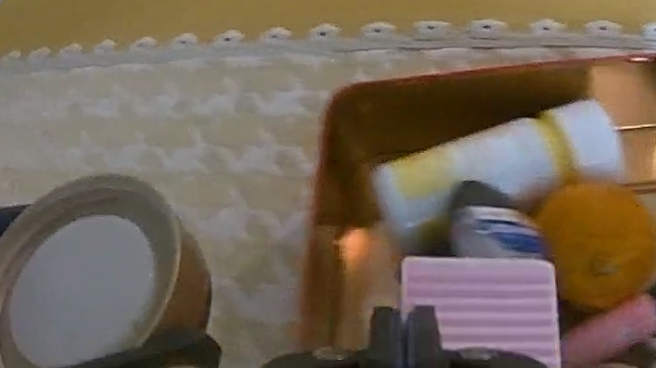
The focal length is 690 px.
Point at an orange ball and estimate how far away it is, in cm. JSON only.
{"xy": [598, 229], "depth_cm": 25.4}
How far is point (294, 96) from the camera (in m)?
0.409
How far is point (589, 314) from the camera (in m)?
0.260
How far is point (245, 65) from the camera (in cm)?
43.6
